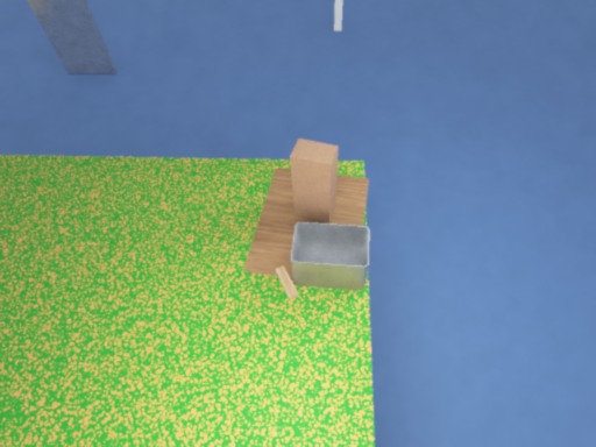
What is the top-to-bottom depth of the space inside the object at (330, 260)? 12.0 cm.
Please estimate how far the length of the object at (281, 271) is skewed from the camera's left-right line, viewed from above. 65°.
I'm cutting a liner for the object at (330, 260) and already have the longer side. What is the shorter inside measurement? 11.8 cm.
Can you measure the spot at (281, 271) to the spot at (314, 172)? 27.9 cm.
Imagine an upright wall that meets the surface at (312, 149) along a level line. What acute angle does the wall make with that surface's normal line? 0°.
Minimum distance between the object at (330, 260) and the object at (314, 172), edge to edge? 9.5 cm.
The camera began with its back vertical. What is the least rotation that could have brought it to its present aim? 53°.
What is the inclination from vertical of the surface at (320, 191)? 0°.
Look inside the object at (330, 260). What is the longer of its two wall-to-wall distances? 18.6 cm.
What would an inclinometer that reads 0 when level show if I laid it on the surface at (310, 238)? 90°.
